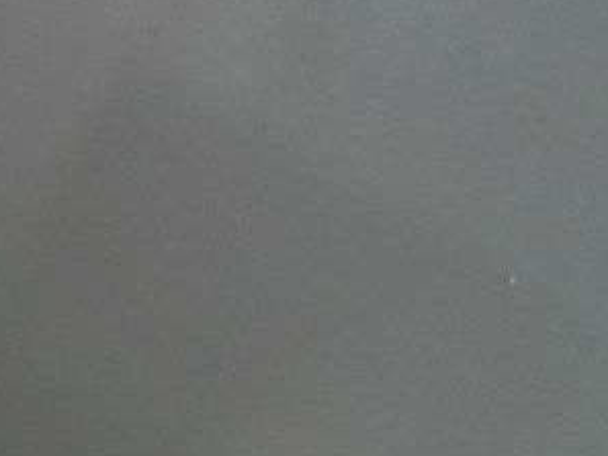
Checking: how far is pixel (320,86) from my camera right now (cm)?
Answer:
24.1
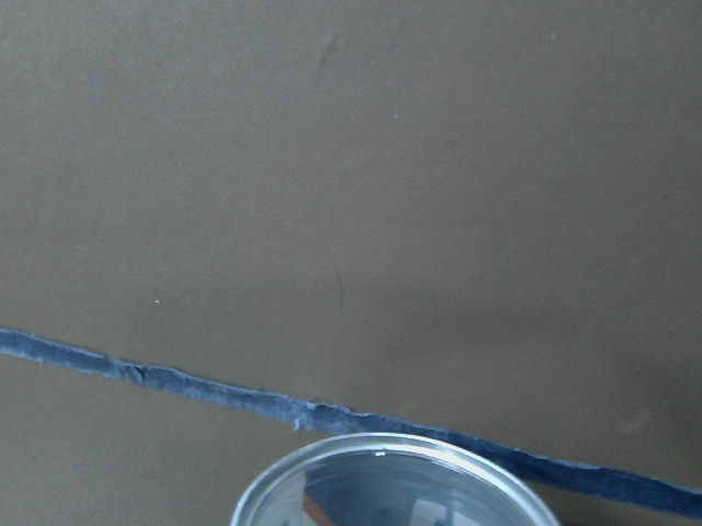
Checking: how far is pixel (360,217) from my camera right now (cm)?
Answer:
14.4
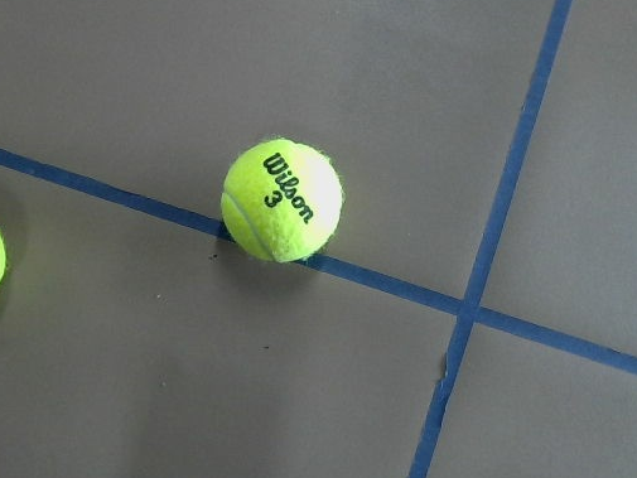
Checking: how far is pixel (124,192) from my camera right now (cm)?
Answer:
36.4
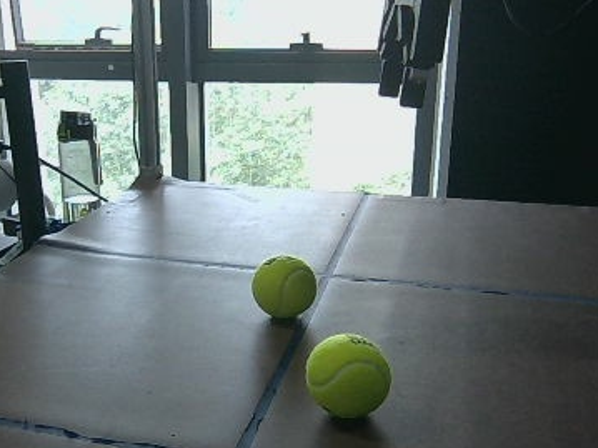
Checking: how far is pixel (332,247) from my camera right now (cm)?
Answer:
104.8
